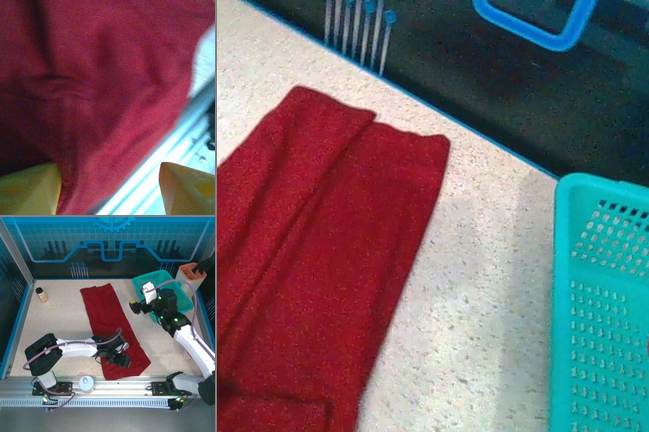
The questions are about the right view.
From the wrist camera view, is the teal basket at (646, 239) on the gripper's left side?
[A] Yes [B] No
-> [B]
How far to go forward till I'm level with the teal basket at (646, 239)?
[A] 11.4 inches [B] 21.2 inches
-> [A]
